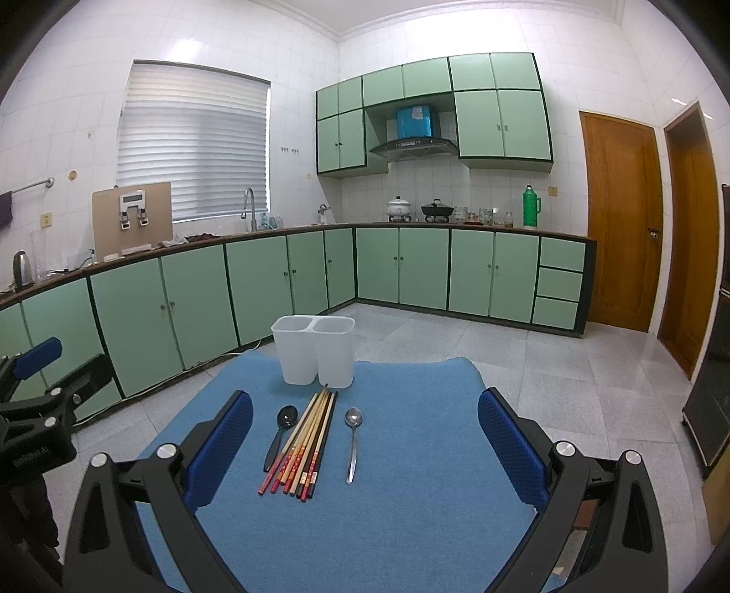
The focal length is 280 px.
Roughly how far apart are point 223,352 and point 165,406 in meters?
0.562

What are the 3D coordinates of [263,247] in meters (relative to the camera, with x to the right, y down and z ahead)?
(-0.675, -0.420, 1.765)

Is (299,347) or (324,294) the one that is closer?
(299,347)

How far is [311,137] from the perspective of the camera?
260.2 centimetres

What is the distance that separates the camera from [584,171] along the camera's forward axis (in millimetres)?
1723

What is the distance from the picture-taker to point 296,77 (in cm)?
219.7

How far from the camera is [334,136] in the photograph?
2.530 metres

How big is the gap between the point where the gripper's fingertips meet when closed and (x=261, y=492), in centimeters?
27.7

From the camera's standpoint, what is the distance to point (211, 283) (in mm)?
1491

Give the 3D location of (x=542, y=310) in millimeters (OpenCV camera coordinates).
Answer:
(1383, 7, 1864)

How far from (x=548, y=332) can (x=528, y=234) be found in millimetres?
792

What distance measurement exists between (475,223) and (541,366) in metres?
1.258

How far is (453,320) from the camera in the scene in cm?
225.5

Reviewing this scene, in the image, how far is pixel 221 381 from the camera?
0.539 metres

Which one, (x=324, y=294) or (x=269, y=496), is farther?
(x=324, y=294)

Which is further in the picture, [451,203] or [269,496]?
[451,203]

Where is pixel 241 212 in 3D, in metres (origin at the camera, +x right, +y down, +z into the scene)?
(-1.042, -0.821, 2.105)

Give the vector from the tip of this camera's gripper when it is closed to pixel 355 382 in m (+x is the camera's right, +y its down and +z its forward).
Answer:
(-0.020, 0.106, 0.414)

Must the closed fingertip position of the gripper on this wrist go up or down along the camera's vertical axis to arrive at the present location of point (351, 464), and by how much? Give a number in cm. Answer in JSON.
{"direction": "down", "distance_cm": 17.1}

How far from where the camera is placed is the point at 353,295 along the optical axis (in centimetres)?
276.8

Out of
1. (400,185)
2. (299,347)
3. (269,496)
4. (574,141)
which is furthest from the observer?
(400,185)

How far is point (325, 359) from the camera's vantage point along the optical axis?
49.8 centimetres

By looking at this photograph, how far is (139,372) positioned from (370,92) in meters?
2.979

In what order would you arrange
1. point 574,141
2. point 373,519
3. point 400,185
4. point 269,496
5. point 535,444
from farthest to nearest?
point 400,185 → point 574,141 → point 269,496 → point 373,519 → point 535,444

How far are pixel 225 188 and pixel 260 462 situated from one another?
2.262 m

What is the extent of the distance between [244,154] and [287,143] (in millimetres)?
544

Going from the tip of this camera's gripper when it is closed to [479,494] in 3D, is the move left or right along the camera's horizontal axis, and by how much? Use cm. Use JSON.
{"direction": "right", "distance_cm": 14.1}
